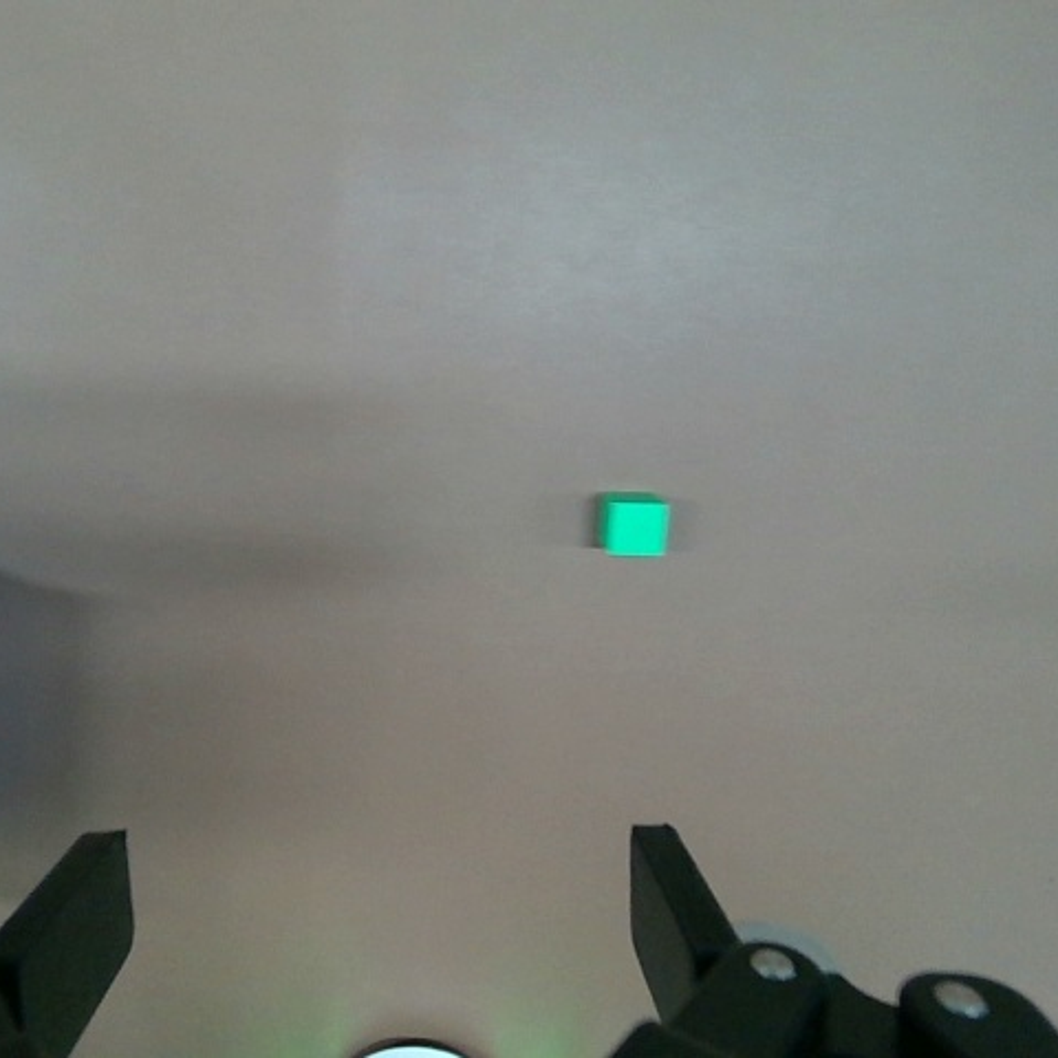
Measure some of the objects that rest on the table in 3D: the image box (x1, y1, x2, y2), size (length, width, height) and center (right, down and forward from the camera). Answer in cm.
1. green cube: [600, 492, 670, 558]; [4.1, 3.5, 2.7]; [6.8, -0.4, 57.4] cm

